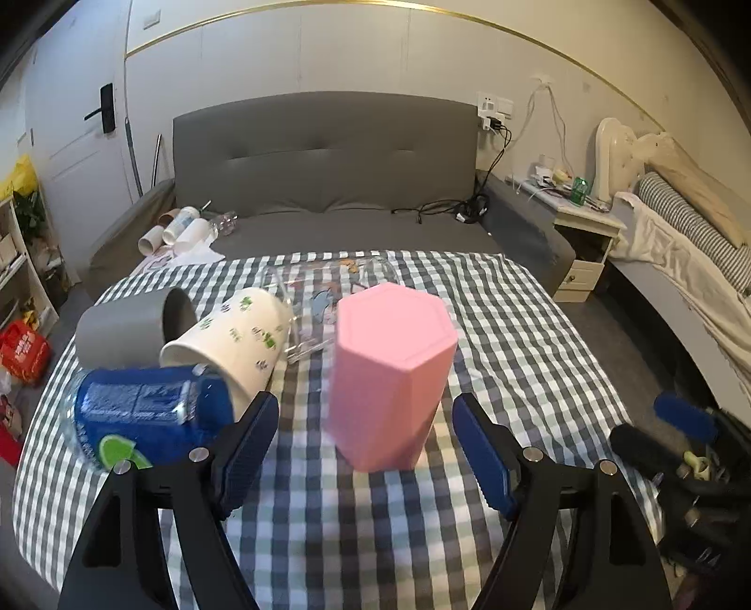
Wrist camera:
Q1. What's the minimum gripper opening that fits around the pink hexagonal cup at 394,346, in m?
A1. 0.047 m

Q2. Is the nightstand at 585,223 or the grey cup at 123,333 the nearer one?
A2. the grey cup

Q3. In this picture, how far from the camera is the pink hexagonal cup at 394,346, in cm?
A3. 10.7 cm

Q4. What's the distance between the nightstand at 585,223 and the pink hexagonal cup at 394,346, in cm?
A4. 120.2 cm

